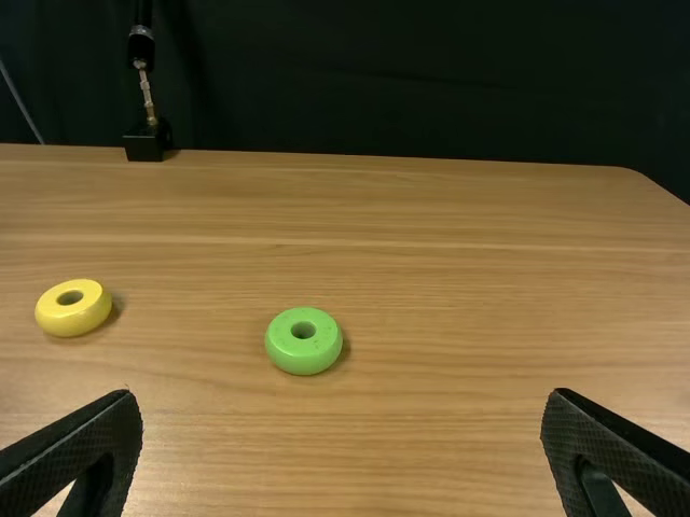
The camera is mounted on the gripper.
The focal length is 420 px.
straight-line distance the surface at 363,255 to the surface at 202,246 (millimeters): 154
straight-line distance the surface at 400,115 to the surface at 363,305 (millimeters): 403
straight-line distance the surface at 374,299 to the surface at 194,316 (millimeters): 143
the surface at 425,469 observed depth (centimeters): 23.3
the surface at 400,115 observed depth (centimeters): 64.1
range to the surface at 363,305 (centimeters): 34.2
